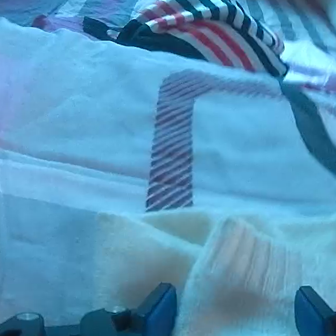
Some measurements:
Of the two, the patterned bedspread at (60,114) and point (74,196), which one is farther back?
the patterned bedspread at (60,114)
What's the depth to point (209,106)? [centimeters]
29 centimeters
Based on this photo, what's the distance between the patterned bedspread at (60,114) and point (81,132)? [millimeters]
21 millimeters
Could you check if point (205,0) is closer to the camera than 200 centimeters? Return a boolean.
true
